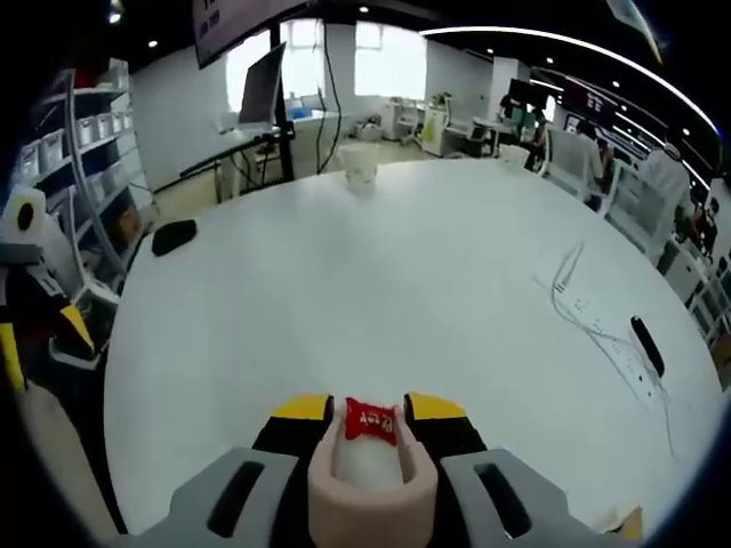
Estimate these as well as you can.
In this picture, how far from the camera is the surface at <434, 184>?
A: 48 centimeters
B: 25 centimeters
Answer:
A
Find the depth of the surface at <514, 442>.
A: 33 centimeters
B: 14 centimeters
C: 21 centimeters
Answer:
B
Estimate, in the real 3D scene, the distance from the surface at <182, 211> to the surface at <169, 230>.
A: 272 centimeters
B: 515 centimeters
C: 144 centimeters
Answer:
A
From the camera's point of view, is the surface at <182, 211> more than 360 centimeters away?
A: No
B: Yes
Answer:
A
